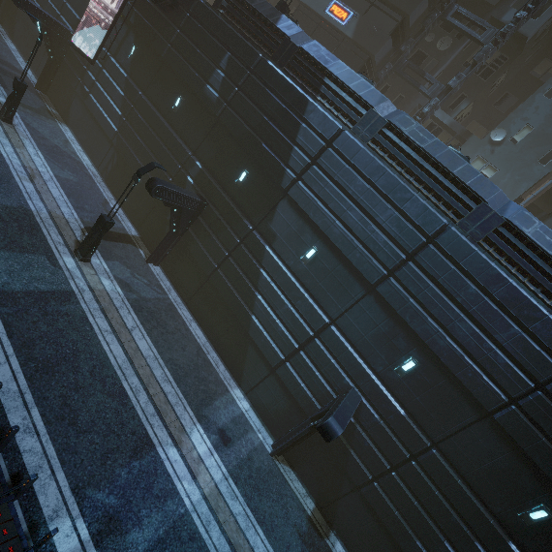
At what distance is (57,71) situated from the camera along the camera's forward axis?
23.0 m

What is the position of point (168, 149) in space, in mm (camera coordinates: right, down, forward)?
(-6339, -7434, 18307)

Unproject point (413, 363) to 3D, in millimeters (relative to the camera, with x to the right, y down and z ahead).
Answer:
(5338, 3443, 12238)

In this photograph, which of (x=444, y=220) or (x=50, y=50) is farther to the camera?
(x=50, y=50)

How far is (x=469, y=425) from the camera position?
1164 cm

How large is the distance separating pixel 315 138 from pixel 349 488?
1545cm

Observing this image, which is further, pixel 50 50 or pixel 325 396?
pixel 50 50

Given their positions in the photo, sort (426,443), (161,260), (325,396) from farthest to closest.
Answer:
(161,260) > (325,396) > (426,443)

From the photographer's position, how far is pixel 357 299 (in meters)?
13.4

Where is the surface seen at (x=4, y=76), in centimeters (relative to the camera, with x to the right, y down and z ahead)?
(-1864, -1368, 2097)

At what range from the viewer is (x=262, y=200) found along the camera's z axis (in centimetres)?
1553

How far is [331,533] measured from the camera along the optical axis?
13.2 m

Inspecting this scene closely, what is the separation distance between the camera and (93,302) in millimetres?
12680

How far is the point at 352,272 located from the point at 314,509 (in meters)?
10.6

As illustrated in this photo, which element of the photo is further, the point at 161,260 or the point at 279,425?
the point at 161,260

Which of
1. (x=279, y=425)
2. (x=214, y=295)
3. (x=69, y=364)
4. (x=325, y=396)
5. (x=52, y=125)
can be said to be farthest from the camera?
(x=52, y=125)

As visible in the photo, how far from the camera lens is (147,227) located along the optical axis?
18.8 metres

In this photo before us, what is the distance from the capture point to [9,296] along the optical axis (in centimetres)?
1020

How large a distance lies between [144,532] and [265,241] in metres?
11.9

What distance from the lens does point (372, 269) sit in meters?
13.0

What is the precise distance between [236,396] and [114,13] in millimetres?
25626

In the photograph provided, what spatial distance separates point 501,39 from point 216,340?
25374 millimetres

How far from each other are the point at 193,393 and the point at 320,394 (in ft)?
18.3
